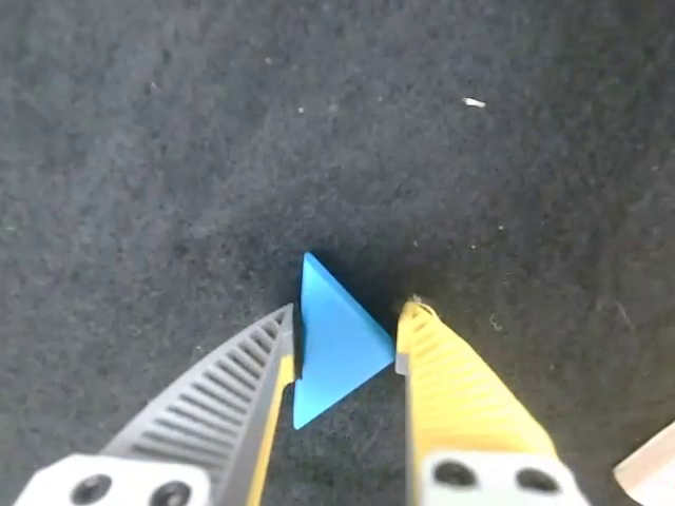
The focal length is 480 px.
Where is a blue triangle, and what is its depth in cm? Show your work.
Pixel: (335, 339)
Edges: (302, 340), (393, 346)
Size in the image = √((393 - 302)² + (346 - 340)²) = 91 px
Physical size ≈ 2.1 cm
Depth = focal length · physical size / size in the image = 480 · 2.1 / 91 = 11.1 cm
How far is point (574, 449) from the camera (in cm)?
14.0
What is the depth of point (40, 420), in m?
0.130
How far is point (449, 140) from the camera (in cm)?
10.1
